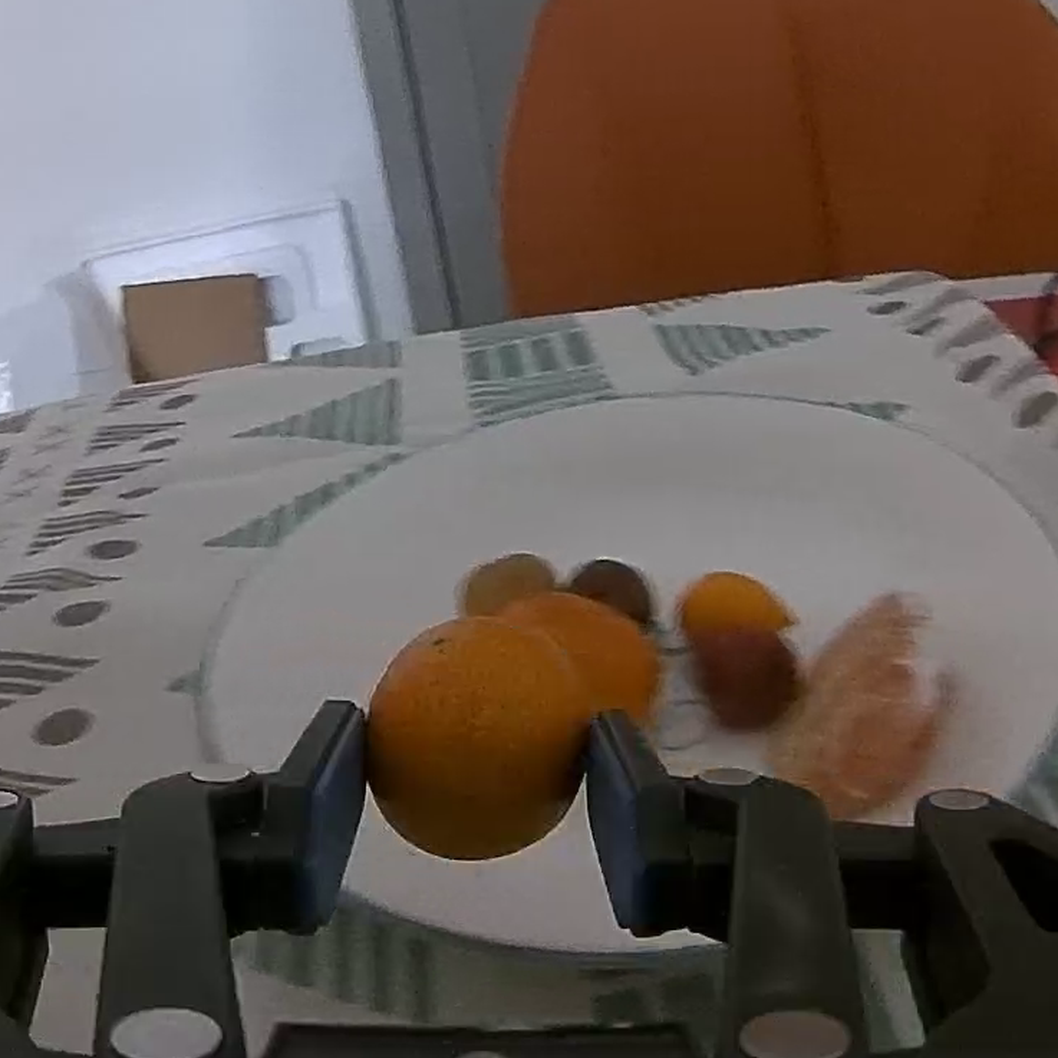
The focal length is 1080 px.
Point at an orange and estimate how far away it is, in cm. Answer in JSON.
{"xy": [480, 712], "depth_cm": 12.8}
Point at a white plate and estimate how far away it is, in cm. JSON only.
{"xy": [830, 504], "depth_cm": 29.0}
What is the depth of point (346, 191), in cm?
166.2
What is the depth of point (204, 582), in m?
0.345
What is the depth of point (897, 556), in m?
0.267
